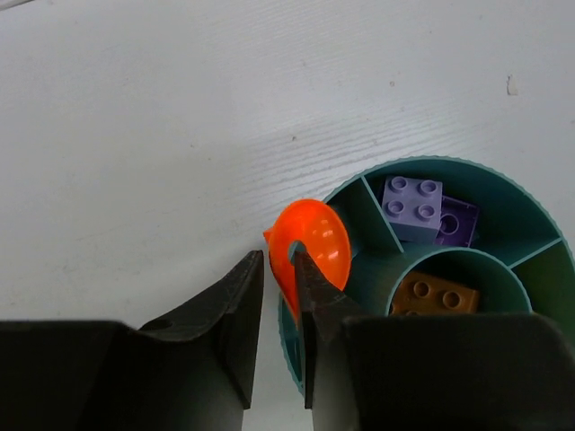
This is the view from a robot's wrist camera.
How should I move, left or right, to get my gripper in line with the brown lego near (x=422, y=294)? Right!
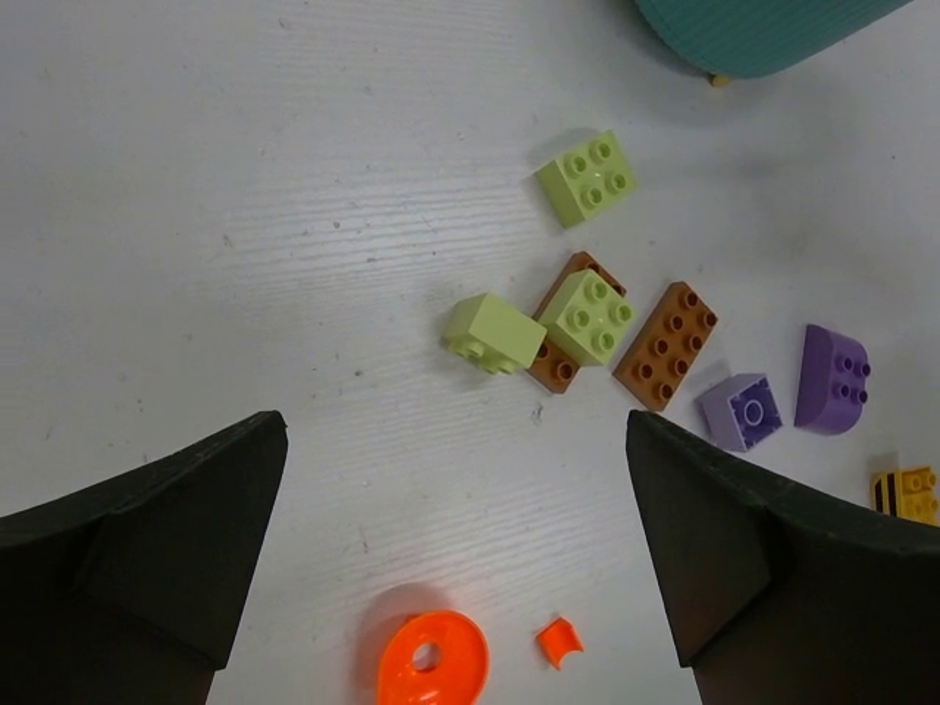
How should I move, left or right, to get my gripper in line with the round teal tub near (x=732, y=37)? Right!
